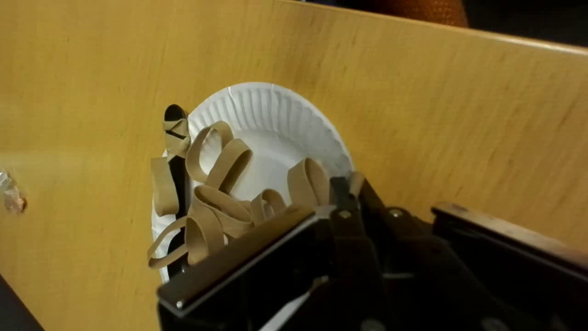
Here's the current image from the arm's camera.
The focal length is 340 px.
how far apart point <34, 316> and point <283, 234>
(Unit: centimeters) Answer in JSON.
=> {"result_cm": 53.4}
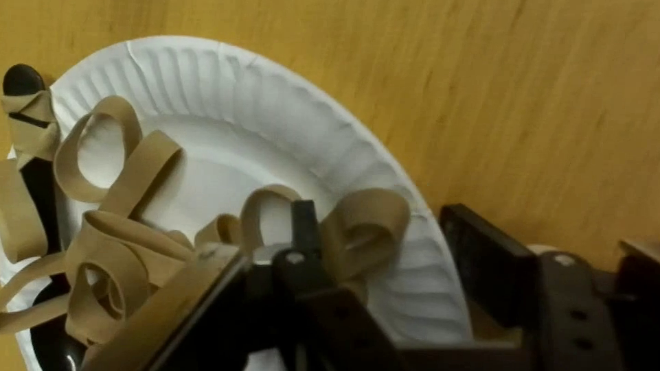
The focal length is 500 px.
how far apart the plate at <220, 173> and point <547, 118>
(Unit: centimeters) Answer in JSON.
=> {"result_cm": 10.6}
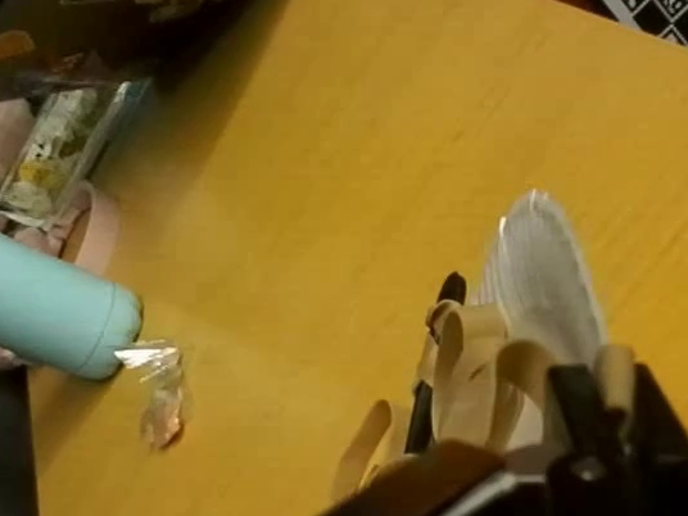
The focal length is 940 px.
how far apart point <503, 182> and point <582, 111>
(Unit: centimeters) Answer in JSON.
=> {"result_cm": 4.6}
